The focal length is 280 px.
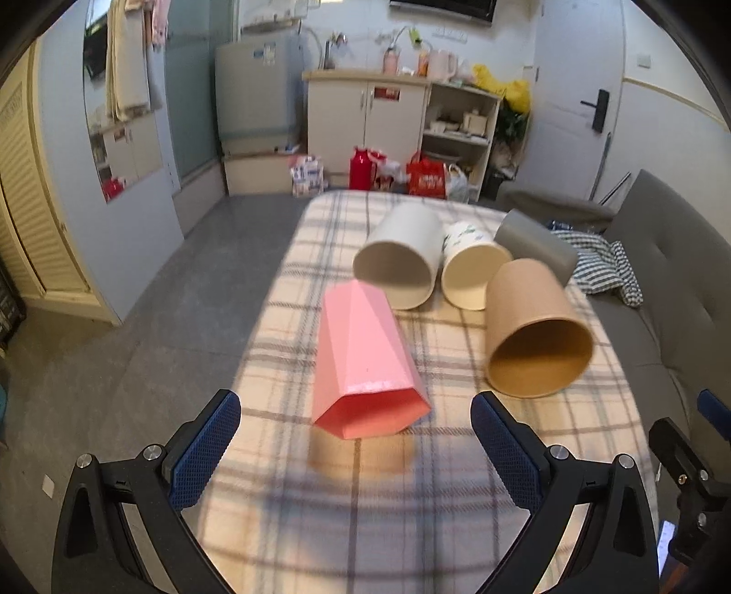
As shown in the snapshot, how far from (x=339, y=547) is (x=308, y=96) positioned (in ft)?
6.111

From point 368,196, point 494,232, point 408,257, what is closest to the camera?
point 408,257

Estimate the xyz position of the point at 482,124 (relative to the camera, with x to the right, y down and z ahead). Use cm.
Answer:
(85.5, -126.4, 143.2)

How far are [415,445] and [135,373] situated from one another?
0.945 m

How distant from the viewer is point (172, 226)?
3.696ft

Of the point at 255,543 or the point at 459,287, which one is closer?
the point at 255,543

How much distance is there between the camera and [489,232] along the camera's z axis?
1.243ft

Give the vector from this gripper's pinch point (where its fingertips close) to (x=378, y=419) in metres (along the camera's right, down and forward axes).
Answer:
(0.015, 0.034, 0.041)

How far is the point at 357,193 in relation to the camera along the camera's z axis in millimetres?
438

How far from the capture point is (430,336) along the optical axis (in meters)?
0.236

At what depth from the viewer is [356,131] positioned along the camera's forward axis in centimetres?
145.2

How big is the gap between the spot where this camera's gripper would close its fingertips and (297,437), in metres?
0.071

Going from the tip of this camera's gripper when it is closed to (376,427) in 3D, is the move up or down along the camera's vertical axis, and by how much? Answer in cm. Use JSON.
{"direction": "down", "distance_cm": 4.0}

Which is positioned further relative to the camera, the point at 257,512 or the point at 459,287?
the point at 459,287

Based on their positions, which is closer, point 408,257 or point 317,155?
point 408,257

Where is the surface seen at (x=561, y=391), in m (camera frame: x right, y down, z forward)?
(0.186, 0.071, 0.196)

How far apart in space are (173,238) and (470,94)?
201.5 cm

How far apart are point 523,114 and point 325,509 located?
2.221 metres

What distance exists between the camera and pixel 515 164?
1.649 metres

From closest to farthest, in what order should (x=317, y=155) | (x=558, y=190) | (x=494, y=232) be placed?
(x=494, y=232), (x=558, y=190), (x=317, y=155)

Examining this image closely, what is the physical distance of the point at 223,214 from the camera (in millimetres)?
1464

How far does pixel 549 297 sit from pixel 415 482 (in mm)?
153

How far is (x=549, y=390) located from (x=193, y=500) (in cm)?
24.4

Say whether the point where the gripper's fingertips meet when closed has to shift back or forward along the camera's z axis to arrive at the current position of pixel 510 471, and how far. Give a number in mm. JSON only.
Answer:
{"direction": "back", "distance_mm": 61}

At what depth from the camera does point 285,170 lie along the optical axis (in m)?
1.558

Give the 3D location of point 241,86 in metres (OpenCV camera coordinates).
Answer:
(-0.661, -1.317, 1.128)

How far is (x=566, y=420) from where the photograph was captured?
17.6cm
